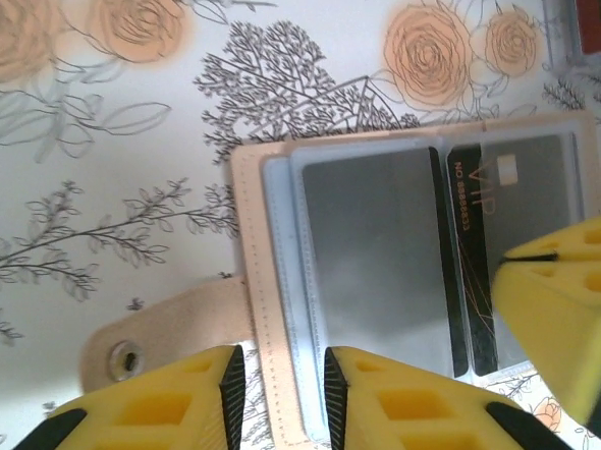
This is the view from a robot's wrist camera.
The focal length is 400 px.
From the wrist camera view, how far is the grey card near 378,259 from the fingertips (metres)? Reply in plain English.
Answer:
My estimate: 0.062 m.
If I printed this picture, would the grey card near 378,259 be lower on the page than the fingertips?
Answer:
No.
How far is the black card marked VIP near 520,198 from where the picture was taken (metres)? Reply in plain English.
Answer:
The depth is 0.158 m.
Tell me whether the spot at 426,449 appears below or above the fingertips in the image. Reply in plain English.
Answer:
In the image, the spot at 426,449 is below the fingertips.
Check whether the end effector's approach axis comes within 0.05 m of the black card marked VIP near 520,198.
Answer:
no
